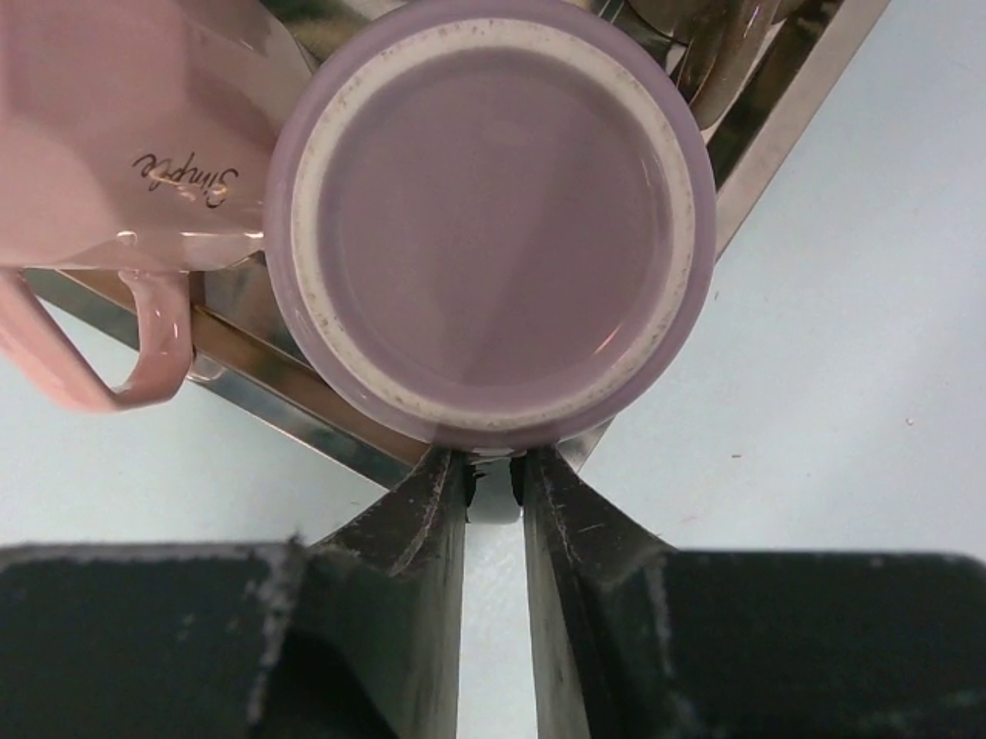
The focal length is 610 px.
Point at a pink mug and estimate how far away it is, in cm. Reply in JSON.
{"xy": [145, 108], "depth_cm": 9.7}
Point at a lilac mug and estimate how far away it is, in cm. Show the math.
Pixel: (490, 199)
Opposite edges: (265, 225), (714, 225)
Size in pixels = 714 − 265 = 449 px
Actual size ≈ 8.2 cm
Distance = focal length × actual size ÷ size in pixels = 610 × 8.2 ÷ 449 = 11.1 cm
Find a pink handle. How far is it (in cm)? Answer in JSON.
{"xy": [33, 339], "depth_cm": 11.9}
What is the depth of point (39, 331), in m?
0.12
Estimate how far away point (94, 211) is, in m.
0.10
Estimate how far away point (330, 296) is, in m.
0.11
